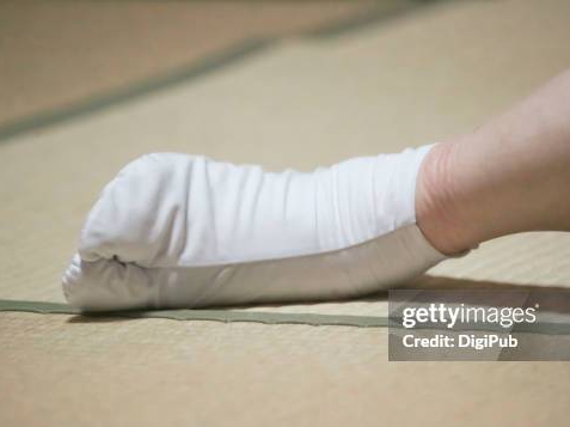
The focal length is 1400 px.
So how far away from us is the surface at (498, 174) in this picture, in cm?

83.6 cm

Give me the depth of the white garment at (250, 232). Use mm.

881 mm

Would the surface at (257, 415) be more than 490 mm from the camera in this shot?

Yes

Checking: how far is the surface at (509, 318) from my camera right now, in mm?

863 mm

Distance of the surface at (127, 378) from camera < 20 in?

No

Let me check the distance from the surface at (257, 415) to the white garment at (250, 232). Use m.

0.144 m

